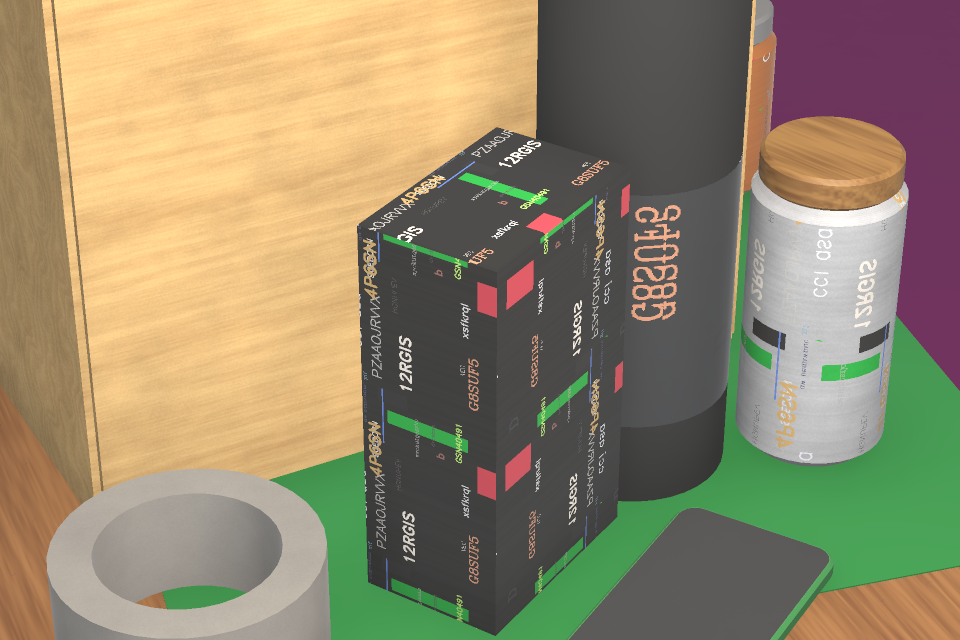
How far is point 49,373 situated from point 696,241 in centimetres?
29.0

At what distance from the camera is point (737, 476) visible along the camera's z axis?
108.2 cm

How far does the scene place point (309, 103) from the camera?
3.263ft

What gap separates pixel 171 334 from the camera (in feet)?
3.333

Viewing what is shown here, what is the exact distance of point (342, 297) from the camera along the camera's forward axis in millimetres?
1051

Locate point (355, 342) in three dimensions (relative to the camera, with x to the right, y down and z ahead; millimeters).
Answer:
(-55, 10, 1067)

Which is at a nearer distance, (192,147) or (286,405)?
(192,147)

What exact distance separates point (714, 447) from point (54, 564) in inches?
11.98

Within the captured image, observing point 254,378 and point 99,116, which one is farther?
point 254,378

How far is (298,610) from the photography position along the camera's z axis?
934 millimetres

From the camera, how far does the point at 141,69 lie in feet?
3.111

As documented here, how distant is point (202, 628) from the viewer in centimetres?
91.5

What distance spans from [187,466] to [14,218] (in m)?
0.132

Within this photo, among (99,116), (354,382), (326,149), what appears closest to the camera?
(99,116)

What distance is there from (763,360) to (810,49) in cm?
229.0

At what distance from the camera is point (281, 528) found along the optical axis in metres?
0.969

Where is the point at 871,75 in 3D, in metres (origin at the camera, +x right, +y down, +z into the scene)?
(0.527, -0.329, 3.229)

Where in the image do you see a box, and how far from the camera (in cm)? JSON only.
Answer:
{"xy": [492, 374], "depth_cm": 91.8}
